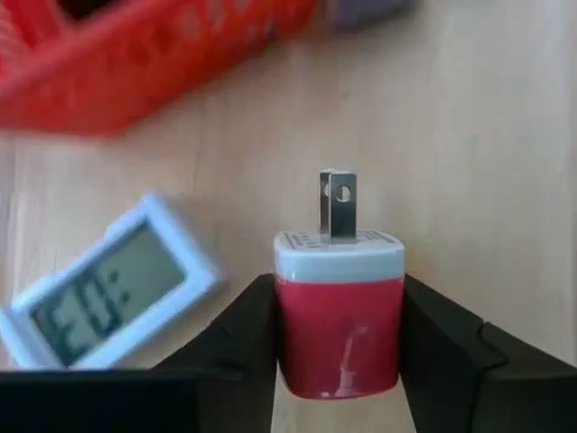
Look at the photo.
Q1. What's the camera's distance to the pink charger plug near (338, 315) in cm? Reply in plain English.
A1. It's about 8.1 cm away.

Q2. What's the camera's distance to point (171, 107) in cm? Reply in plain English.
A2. It's about 13.2 cm away.

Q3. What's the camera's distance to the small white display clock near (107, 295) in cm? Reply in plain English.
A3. It's about 11.6 cm away.

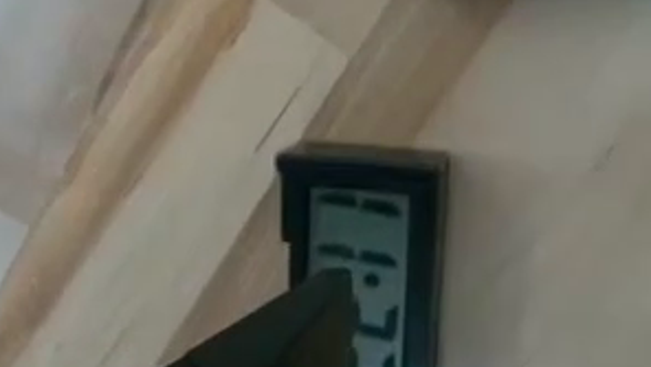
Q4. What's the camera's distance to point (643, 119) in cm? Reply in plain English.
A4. It's about 13.5 cm away.

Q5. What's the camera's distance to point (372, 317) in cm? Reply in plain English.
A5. It's about 14.3 cm away.

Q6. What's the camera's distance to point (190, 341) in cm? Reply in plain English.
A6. It's about 18.0 cm away.

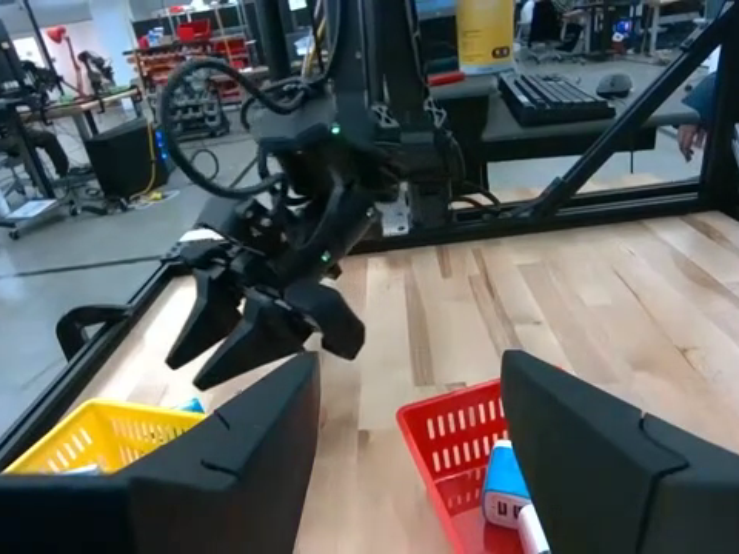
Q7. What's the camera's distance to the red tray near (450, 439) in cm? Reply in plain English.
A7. It's about 30.7 cm away.

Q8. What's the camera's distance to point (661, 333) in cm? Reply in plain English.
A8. It's about 42.2 cm away.

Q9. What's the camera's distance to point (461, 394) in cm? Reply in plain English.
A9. It's about 30.4 cm away.

